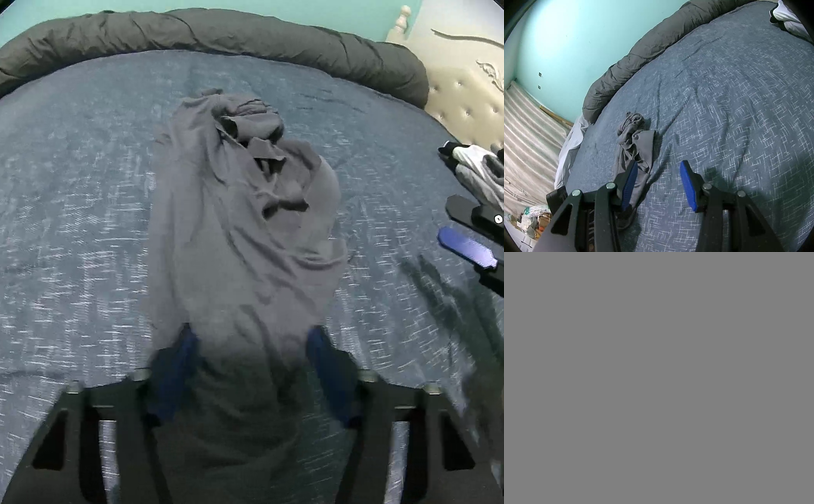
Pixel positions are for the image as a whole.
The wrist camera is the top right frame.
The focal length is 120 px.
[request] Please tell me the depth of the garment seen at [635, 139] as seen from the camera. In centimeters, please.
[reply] roughly 24.8 centimeters
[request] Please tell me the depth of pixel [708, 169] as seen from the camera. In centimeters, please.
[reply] roughly 14.1 centimeters
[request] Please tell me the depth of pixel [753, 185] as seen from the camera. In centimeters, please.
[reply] roughly 8.9 centimeters
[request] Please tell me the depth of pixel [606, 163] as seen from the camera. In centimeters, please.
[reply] roughly 36.7 centimeters
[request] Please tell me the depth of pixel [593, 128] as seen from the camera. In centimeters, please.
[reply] roughly 92.3 centimeters
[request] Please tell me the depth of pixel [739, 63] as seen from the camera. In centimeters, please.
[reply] roughly 17.1 centimeters
